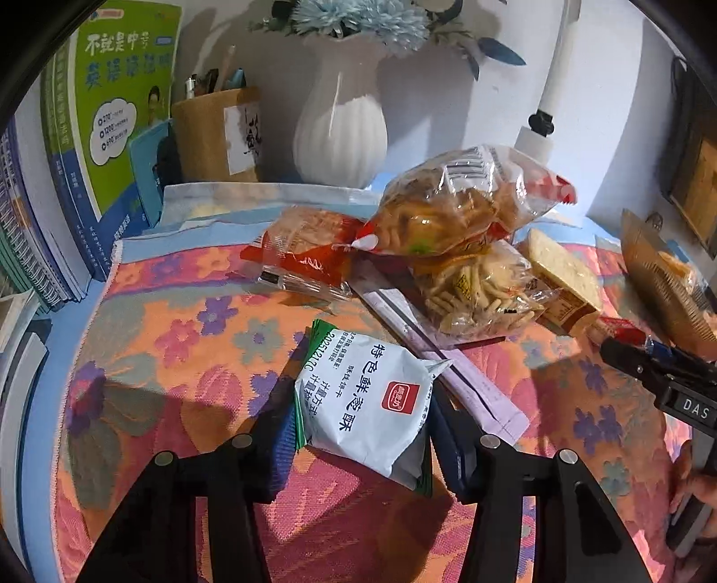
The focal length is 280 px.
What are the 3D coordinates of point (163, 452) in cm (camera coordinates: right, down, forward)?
(-6.0, 4.2, 6.1)

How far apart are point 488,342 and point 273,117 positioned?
30.6 centimetres

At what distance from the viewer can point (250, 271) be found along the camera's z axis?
0.164 m

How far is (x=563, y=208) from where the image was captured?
359 mm

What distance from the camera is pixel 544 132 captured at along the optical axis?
206 mm

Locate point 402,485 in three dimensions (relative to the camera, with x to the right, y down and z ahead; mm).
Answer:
(18, 69, 96)

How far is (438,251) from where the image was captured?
0.126 metres

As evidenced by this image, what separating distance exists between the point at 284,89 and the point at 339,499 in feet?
1.131

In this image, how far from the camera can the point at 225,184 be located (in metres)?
0.211

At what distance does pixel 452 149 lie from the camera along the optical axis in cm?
29.5

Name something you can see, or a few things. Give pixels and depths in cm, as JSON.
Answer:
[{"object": "red bread pack", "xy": [308, 251], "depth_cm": 13.9}, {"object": "long purple sachet", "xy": [478, 390], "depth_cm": 12.3}, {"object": "wooden pen holder", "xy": [214, 135], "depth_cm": 17.8}, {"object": "red-striped snack bag", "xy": [462, 211], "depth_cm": 11.2}, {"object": "white vase", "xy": [340, 135], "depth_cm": 19.3}]

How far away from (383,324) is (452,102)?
0.293 meters

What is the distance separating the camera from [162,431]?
3.70 inches

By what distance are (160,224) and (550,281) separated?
331mm

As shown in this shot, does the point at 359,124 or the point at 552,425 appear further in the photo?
the point at 359,124

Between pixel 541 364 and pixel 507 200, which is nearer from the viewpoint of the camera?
pixel 507 200

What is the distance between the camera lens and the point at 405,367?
108mm

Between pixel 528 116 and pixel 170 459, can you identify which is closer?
pixel 170 459
